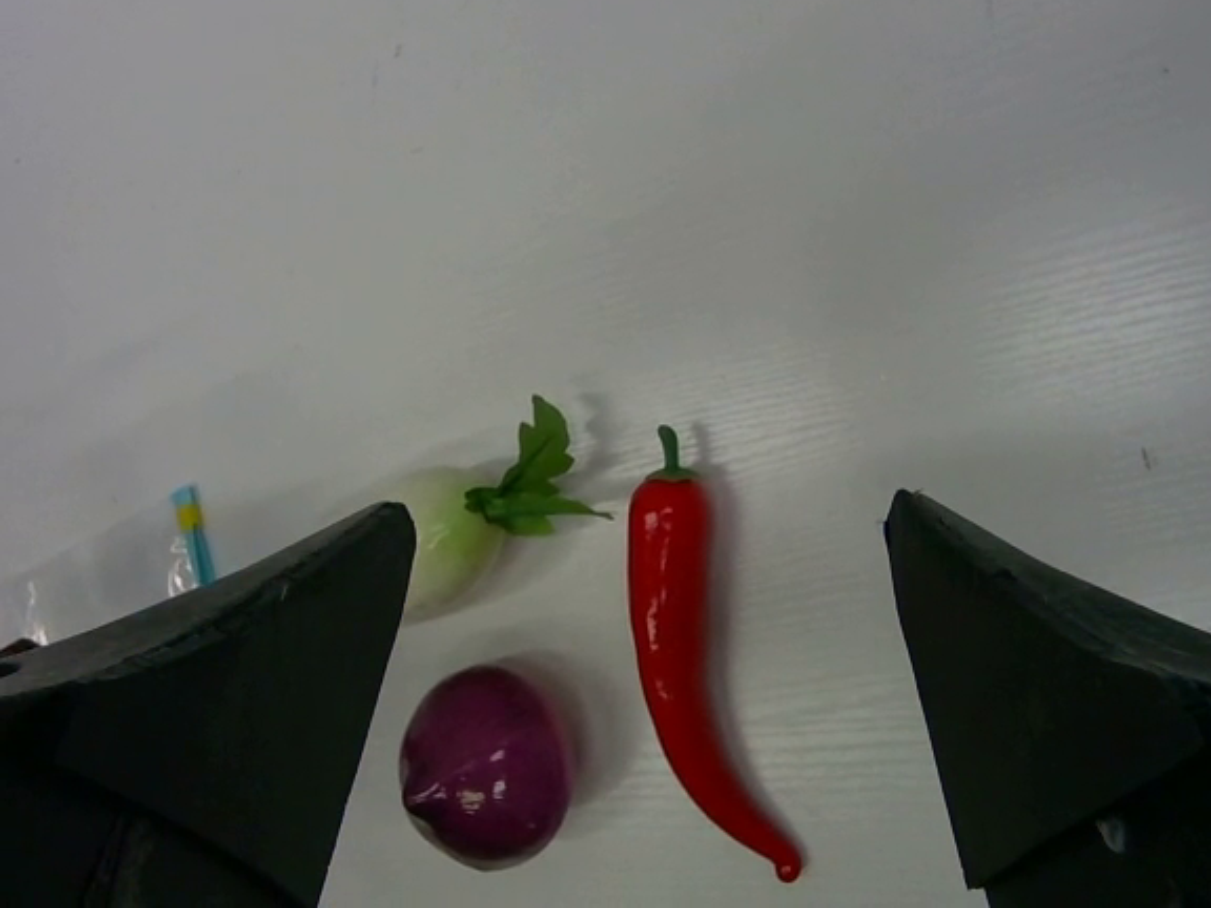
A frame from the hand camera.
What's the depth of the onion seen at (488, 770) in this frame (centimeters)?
about 30.9 centimeters
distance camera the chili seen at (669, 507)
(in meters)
about 0.310 meters
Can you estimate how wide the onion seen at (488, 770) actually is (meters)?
about 0.071 meters
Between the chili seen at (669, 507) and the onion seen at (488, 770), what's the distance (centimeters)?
about 12.0 centimeters
